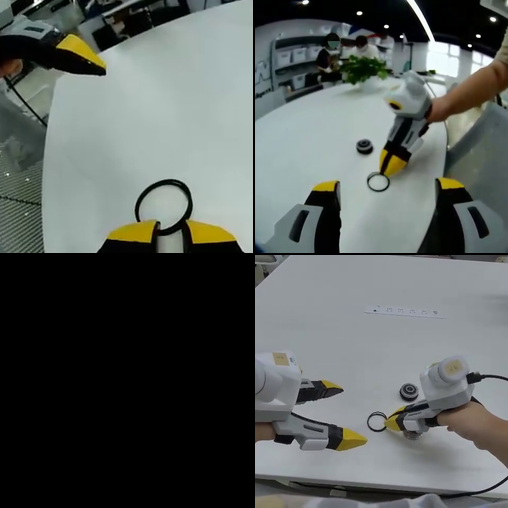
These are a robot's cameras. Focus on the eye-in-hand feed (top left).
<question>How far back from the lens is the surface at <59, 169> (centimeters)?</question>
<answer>22.4 cm.</answer>
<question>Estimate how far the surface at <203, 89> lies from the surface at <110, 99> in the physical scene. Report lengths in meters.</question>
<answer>0.137 m.</answer>
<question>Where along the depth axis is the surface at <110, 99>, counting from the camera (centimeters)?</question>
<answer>29.7 cm.</answer>
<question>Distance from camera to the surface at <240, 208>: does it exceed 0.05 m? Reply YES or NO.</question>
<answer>YES.</answer>
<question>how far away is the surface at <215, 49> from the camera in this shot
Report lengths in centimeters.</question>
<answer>28.6 cm.</answer>
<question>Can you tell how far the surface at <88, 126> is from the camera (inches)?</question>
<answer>10.4 in.</answer>
